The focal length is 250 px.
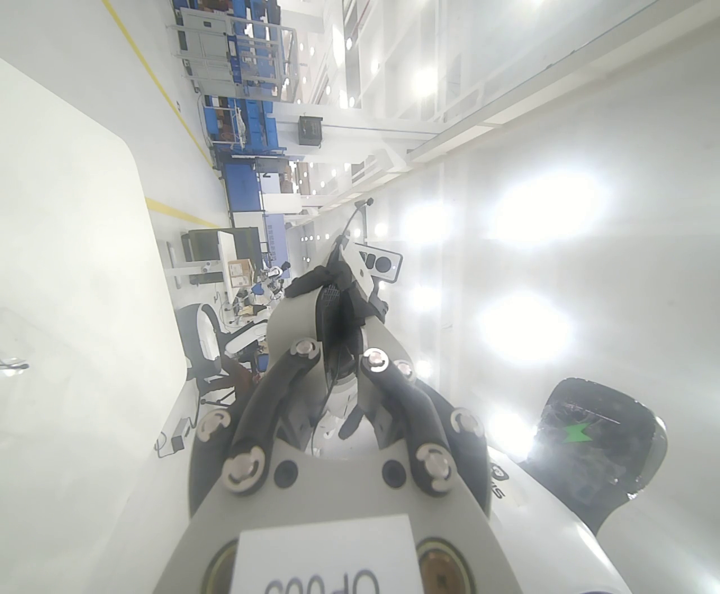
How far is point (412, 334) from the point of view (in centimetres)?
595.2

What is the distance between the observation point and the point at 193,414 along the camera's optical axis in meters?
2.53

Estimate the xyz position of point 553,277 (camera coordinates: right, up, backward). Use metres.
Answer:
(2.959, 0.259, -3.576)

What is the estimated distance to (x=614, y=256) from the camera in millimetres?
3055

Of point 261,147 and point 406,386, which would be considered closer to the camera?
point 406,386

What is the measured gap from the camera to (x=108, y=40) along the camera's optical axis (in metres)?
2.00

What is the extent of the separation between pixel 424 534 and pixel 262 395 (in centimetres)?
5.4

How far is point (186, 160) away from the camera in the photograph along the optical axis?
11.998ft

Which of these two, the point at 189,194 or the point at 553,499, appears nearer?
the point at 553,499

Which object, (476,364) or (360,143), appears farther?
(360,143)

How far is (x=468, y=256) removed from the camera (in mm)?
4650

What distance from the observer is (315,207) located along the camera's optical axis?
7.58 metres

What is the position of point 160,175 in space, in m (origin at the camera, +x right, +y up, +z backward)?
(-1.946, 1.247, -2.619)

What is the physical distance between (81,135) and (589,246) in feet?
15.00

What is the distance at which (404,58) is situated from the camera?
5200 mm

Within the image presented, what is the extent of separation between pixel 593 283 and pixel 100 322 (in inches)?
179.69

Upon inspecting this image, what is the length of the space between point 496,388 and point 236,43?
7.31 m
